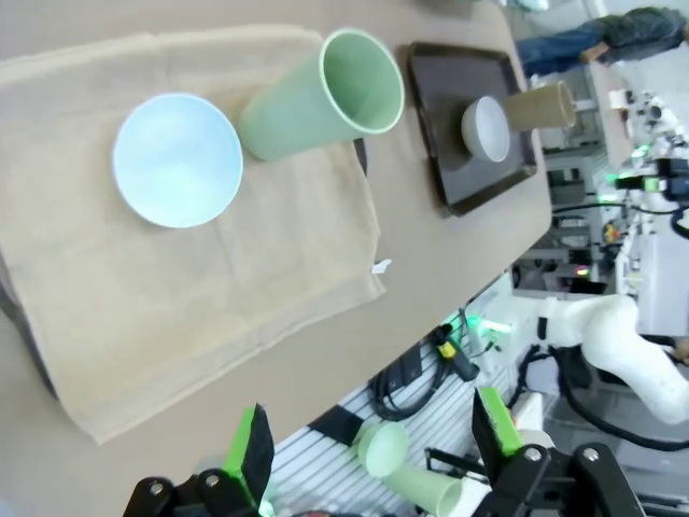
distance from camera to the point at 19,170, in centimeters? I'd say 24.6 centimeters.
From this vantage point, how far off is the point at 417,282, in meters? It's about 0.630 meters away.
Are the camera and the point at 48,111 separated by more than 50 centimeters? Nope.
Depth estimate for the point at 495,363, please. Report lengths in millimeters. That's 1028 millimeters.
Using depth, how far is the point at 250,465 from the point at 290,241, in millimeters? Roughly 353 millimeters in a straight line.
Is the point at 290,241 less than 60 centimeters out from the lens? Yep.
